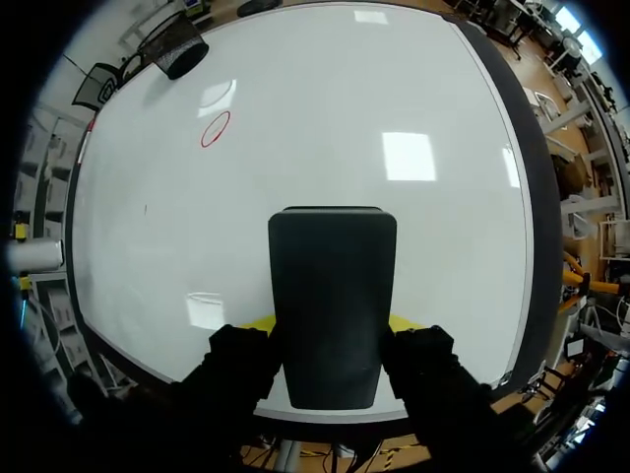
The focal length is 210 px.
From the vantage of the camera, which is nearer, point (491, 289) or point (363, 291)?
point (363, 291)

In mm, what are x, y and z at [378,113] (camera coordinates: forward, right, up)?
(162, 47, 112)

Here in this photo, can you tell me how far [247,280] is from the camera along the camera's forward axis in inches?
6.56

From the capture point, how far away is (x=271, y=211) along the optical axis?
166 millimetres

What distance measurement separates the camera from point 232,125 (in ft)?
0.56

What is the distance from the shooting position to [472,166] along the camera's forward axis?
0.15 metres

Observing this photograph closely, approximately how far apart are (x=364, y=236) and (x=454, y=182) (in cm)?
13.6

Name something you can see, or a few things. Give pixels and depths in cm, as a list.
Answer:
- eraser (332, 285): 8.0 cm

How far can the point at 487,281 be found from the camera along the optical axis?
15.2cm

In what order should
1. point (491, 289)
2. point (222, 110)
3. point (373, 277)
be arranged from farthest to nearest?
point (222, 110) → point (491, 289) → point (373, 277)

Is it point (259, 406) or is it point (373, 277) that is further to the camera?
point (259, 406)

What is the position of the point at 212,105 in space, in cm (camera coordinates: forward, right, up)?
(17.5, -13.1, 14.9)

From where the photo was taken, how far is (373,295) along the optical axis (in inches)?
3.18

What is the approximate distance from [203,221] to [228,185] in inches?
1.66

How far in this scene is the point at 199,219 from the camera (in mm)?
172

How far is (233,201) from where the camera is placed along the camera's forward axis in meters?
0.17

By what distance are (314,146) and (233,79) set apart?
14.8 cm

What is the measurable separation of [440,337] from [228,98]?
0.892 feet
